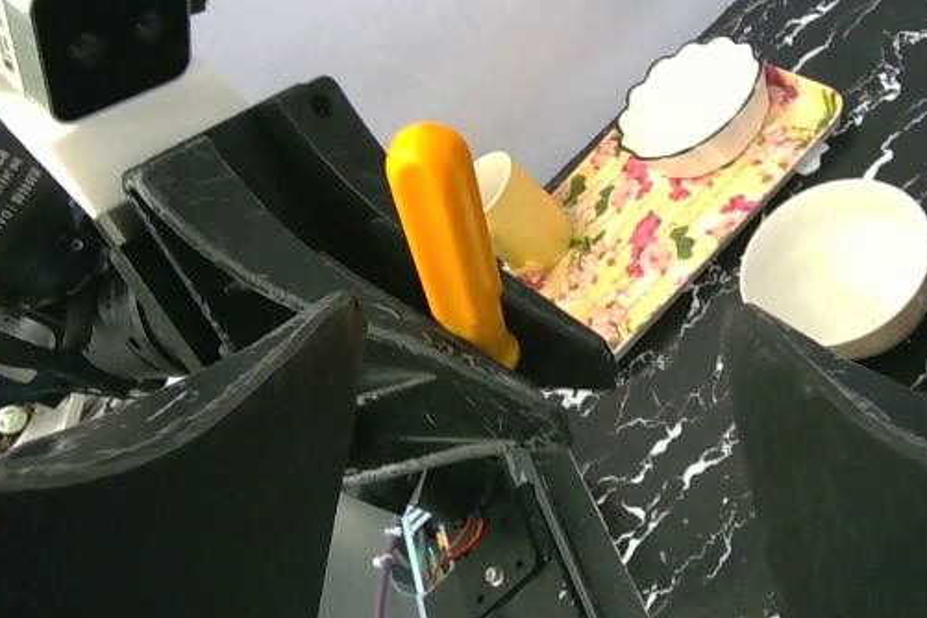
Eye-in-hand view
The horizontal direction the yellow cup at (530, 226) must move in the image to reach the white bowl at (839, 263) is right.
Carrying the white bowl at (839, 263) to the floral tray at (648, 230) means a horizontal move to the left in the frame.
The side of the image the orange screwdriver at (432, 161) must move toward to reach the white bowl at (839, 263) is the right.
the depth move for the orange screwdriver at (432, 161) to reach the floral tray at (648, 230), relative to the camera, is farther
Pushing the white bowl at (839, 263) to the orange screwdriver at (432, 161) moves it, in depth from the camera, closer
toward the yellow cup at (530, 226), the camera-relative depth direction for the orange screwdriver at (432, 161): farther
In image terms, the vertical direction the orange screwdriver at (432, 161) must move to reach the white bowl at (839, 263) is down.
